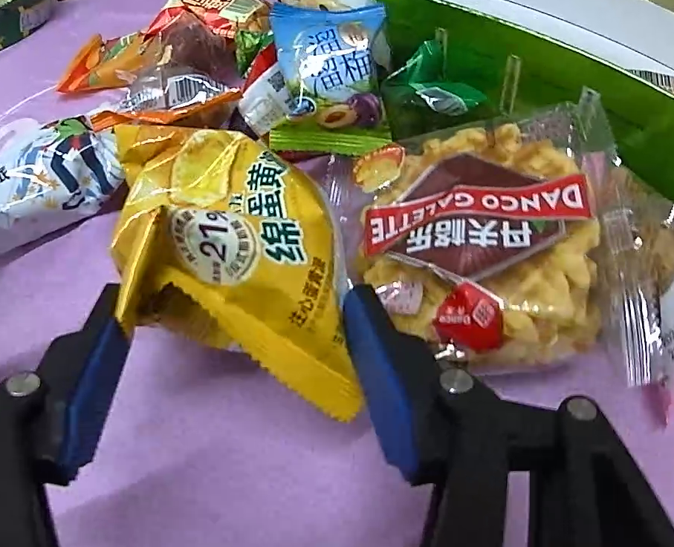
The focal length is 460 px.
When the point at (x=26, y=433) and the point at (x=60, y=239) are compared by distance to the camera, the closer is the point at (x=26, y=433).
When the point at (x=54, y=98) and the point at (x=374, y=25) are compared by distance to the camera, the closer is the point at (x=374, y=25).
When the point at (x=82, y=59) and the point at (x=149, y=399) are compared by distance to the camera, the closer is the point at (x=149, y=399).
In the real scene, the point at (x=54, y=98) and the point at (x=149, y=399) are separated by 0.241 m, point to point.
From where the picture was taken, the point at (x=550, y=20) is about 0.302 m away.
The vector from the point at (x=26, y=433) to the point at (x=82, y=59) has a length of 0.311 m.
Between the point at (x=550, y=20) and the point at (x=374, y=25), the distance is 0.233 m.
